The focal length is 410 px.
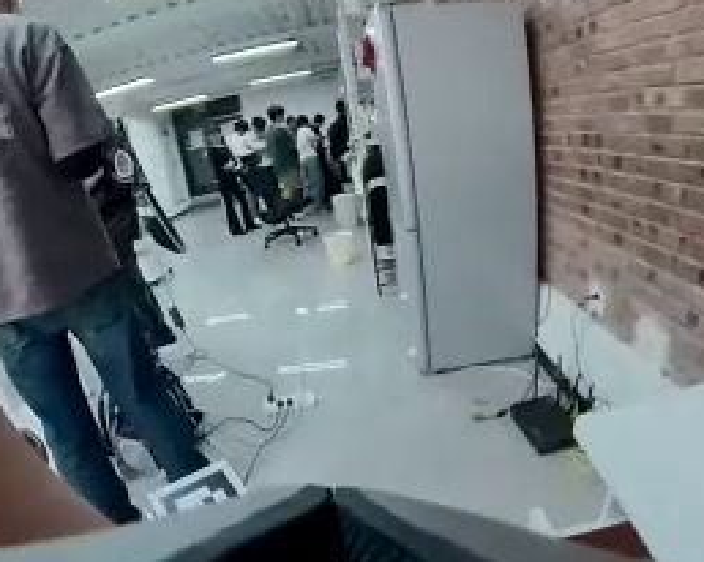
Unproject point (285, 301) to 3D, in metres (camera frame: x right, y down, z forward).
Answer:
(-0.419, 0.129, 2.543)

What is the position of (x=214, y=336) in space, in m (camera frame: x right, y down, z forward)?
(-0.769, 0.314, 2.207)

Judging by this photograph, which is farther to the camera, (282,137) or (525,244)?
(282,137)

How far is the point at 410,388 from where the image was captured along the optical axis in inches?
60.37

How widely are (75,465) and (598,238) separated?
61.50 inches

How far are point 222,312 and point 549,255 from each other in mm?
1906

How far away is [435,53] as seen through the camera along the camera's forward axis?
4.026 feet

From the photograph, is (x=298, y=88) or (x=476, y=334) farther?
(x=298, y=88)

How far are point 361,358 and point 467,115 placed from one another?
107.5 cm

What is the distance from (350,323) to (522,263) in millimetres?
965

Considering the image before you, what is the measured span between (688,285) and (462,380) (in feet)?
3.050

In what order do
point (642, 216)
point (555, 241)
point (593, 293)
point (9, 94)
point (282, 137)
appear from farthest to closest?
point (282, 137) > point (555, 241) > point (593, 293) > point (642, 216) > point (9, 94)

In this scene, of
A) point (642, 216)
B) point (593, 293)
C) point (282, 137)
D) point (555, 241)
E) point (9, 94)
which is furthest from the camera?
point (282, 137)

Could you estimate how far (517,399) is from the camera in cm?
136.0

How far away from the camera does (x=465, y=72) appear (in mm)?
1247

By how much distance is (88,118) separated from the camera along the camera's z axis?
28.45 inches

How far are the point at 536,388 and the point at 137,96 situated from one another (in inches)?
164.06

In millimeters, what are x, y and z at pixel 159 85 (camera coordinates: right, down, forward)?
(-1859, -1912, 3549)

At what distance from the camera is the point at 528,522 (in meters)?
0.915

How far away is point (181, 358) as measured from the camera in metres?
2.007

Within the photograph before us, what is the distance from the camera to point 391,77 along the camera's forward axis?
1.248m

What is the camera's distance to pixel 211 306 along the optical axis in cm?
261.2

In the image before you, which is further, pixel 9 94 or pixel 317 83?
pixel 317 83
